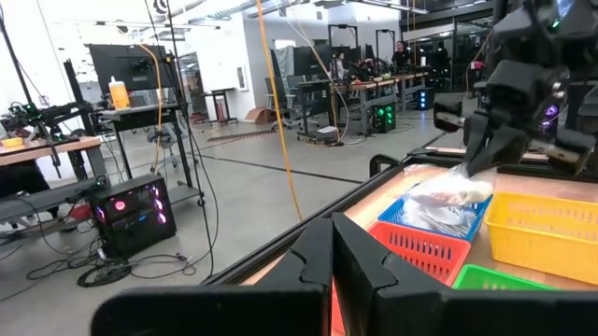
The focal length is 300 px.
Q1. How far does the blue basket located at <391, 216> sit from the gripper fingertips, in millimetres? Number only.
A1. 330

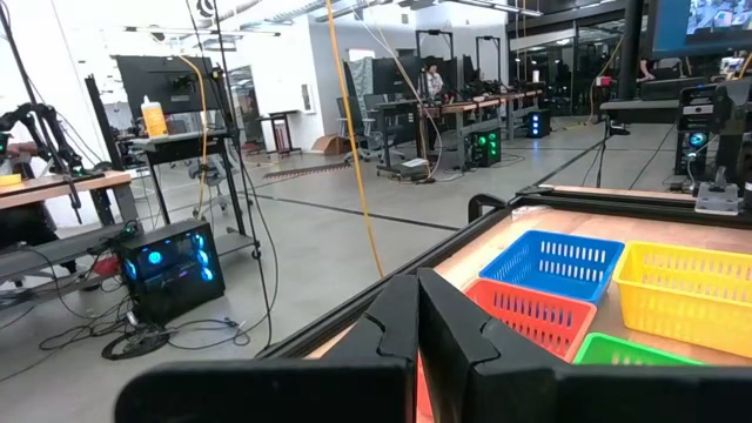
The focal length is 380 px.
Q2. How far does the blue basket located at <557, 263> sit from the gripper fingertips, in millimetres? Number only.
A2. 440

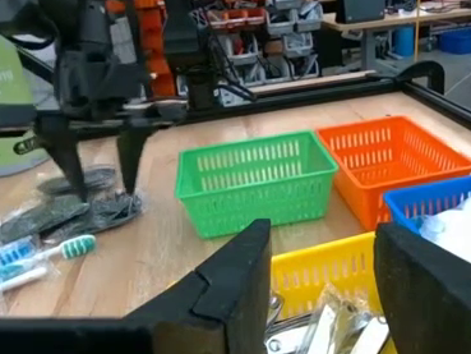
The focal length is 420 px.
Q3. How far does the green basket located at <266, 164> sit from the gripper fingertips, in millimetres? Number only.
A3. 377

